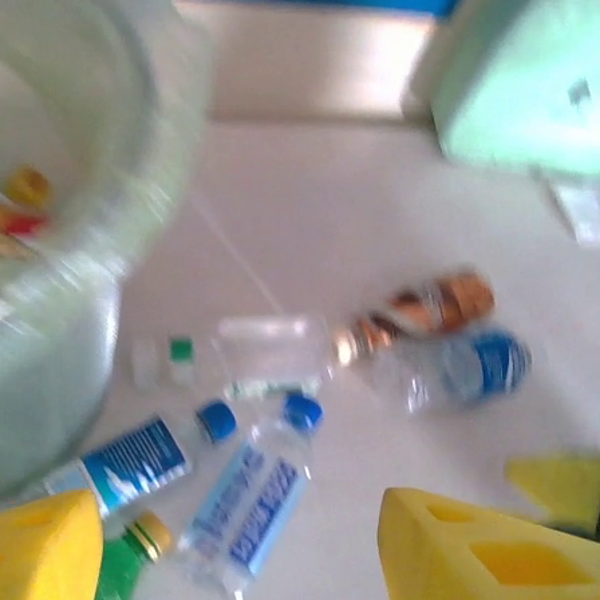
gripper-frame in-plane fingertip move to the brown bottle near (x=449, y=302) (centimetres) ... right: 19.6, down: 12.1
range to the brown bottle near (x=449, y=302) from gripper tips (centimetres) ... 43.8
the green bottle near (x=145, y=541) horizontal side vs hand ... left
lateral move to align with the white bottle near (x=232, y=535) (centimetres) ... left: 0.2
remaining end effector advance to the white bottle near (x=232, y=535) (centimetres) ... 18.4
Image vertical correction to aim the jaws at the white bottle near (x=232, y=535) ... down
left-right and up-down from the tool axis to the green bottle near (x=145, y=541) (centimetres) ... left: 6.0, down: 21.3
